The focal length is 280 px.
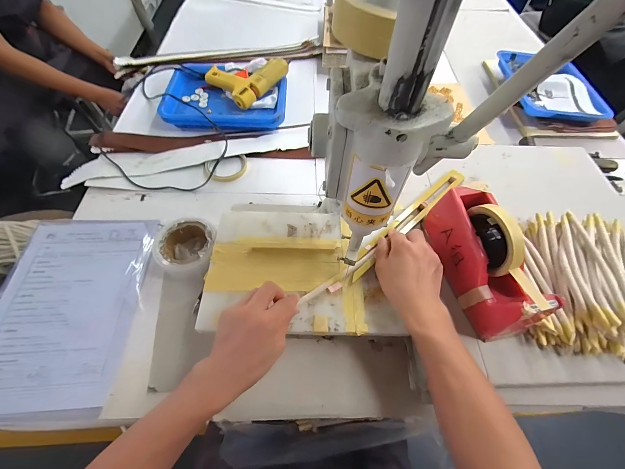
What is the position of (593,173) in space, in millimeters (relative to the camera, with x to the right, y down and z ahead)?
(560, -122, 548)

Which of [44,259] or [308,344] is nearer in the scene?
[308,344]

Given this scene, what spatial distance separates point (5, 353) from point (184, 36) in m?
0.908

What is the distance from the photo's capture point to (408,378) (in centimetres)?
40.7

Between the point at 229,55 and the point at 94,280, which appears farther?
the point at 229,55

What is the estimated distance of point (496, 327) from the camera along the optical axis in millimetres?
360

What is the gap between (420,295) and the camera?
34.7 cm

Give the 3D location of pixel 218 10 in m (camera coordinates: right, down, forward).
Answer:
(-0.318, -0.759, 0.953)

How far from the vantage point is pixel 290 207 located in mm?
562

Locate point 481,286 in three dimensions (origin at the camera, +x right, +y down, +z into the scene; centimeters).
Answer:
(22.2, 6.8, 36.6)

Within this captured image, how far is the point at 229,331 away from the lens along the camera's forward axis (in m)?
0.324

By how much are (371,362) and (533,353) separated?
21.8cm

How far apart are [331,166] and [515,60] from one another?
83.9 centimetres

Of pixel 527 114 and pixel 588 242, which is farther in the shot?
pixel 527 114

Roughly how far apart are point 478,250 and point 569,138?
0.634 metres

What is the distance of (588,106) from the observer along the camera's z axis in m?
0.666

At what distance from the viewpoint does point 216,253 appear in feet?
1.429

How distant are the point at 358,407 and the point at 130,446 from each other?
0.895 feet

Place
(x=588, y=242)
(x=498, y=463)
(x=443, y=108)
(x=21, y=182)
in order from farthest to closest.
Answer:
(x=21, y=182) > (x=588, y=242) > (x=498, y=463) > (x=443, y=108)

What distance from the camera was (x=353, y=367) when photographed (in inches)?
16.38

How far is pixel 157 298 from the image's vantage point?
1.495 ft

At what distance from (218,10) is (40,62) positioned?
570 mm

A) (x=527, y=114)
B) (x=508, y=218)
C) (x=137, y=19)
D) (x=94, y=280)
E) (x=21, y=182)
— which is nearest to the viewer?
(x=508, y=218)
